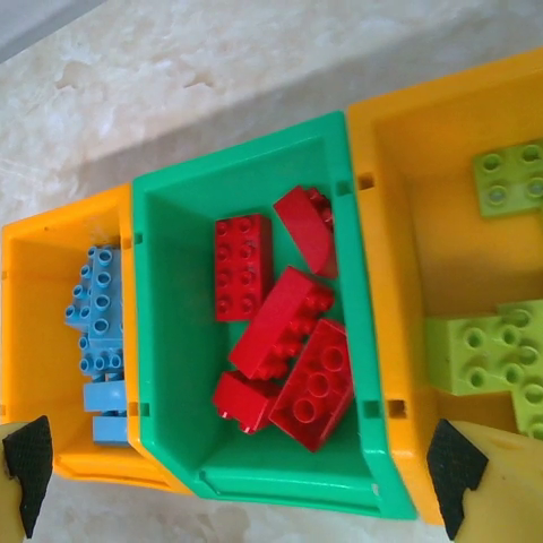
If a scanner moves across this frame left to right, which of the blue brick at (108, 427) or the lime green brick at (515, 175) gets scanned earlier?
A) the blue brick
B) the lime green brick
A
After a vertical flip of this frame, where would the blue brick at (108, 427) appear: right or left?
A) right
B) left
B
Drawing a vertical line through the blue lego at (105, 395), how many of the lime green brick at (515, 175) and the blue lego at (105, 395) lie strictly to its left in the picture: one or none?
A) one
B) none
B
